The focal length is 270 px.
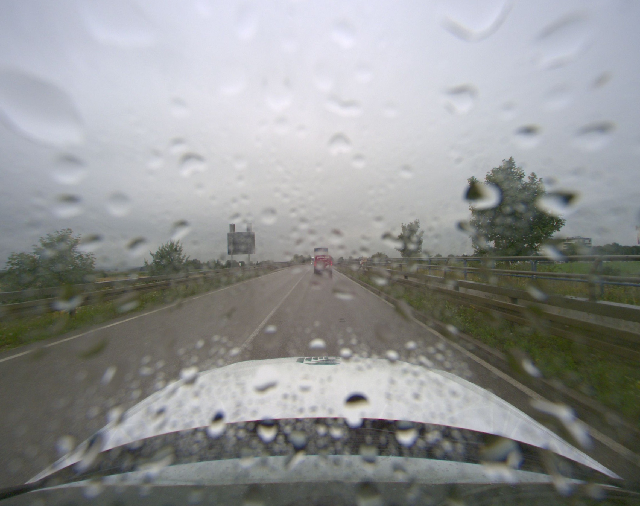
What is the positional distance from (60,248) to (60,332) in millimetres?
9048

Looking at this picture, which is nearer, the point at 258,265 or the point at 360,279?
the point at 360,279

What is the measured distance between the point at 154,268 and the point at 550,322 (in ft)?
95.8

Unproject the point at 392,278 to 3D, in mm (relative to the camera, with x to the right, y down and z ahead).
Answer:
(3257, 1149, 12065)

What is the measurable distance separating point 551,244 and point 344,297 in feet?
36.9

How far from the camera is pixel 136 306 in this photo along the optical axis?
861cm

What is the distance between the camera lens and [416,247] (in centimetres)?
3382

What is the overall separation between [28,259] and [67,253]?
1250mm

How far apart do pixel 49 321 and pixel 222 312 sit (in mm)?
3812

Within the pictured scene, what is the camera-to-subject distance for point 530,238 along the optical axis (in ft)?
44.9

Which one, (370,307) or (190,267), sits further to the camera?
(190,267)

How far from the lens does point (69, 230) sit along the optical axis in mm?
11776

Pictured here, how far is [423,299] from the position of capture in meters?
8.30

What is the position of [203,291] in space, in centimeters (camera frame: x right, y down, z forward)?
(-572, 186, 1282)

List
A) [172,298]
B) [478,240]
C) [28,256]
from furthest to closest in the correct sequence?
[478,240]
[28,256]
[172,298]

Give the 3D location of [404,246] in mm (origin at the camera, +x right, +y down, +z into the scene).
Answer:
(10780, -798, 34180)

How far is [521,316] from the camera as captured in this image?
171 inches

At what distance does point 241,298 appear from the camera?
1029 centimetres

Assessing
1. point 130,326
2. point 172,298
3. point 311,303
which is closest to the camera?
point 130,326

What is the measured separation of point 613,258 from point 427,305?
4511 millimetres

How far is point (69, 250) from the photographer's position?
1179cm

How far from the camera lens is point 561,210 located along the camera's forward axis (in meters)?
13.7

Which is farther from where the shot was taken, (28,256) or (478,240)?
(478,240)
